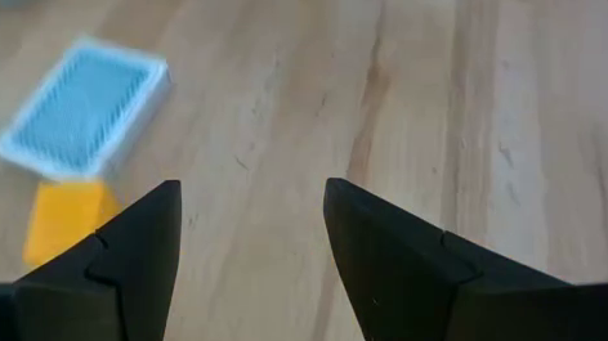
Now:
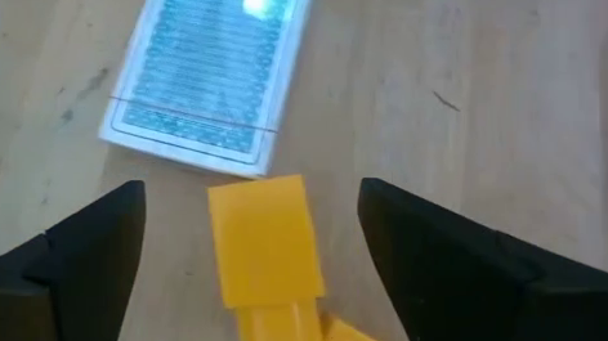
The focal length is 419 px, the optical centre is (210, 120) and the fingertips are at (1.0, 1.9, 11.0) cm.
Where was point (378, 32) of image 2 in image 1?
[209, 112]
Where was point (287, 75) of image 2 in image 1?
[128, 124]
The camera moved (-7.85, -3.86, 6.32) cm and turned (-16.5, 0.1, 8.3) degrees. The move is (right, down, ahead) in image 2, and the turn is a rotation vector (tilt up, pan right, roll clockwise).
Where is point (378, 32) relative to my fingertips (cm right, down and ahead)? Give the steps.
In image 1: (209, 112)
Lens distortion: small
Corrected for the turn = (209, 112) rotated by (16.5, -0.1, -8.3) degrees = (198, -12)
Shift in x = 198 - 378 = -180 px
Pixels from centre = 198 - 210 = -12 px
Depth = (focal length × move right - pixels from centre × move ahead) / shift = (419 × (-7.85) - (-12) × 6.32) / (-180) = (-3289.15 - (-75.84)) / (-180) = -3213.31 / (-180) = 17.9 cm
Right of the camera = (x - centre x) × depth / focal length = (378 - 210) × 17.9 / 419 = 7.2 cm
Down from the camera = (y - centre y) × depth / focal length = (32 - 120) × 17.9 / 419 = -3.8 cm
From the fingertips = (right, down, depth) - fingertips = (7.2, -3.8, 17.9) - (1.0, 1.9, 11.0) = (6.2, -5.7, 6.9) cm
Would closing now pinch that exact spot? no
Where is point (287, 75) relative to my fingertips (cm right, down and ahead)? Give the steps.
In image 1: (128, 124)
Lens distortion: small
Corrected for the turn = (128, 124) rotated by (16.5, -0.1, -8.3) degrees = (117, 13)
Shift in x = 117 - 287 = -170 px
Pixels from centre = 117 - 210 = -93 px
Depth = (focal length × move right - pixels from centre × move ahead) / shift = (419 × (-7.85) - (-93) × 6.32) / (-170) = (-3289.15 - (-587.76)) / (-170) = -2701.39 / (-170) = 15.9 cm
Right of the camera = (x - centre x) × depth / focal length = (287 - 210) × 15.9 / 419 = 2.9 cm
Down from the camera = (y - centre y) × depth / focal length = (75 - 120) × 15.9 / 419 = -1.7 cm
From the fingertips = (right, down, depth) - fingertips = (2.9, -1.7, 15.9) - (1.0, 1.9, 11.0) = (1.9, -3.6, 4.9) cm
Would closing now pinch that exact spot? no
